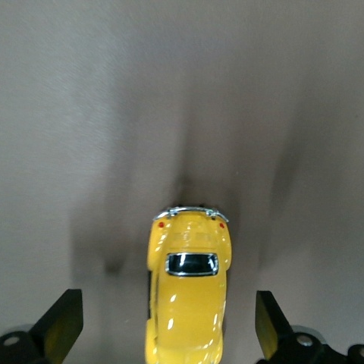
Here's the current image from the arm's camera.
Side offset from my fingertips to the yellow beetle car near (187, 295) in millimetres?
10 mm right
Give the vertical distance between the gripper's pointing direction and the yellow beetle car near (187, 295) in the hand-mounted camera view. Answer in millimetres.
16 mm up
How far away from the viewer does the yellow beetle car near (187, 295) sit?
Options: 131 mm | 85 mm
131 mm
